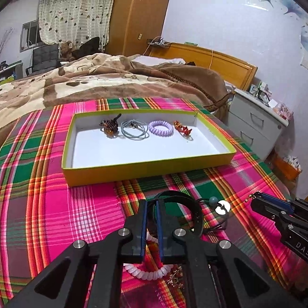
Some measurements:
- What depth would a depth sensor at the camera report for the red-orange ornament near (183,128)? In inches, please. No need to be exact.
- 12 inches.
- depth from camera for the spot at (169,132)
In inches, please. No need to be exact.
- 11 inches.
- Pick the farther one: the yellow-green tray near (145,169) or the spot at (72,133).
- The spot at (72,133).
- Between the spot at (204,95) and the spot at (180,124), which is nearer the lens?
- The spot at (180,124).
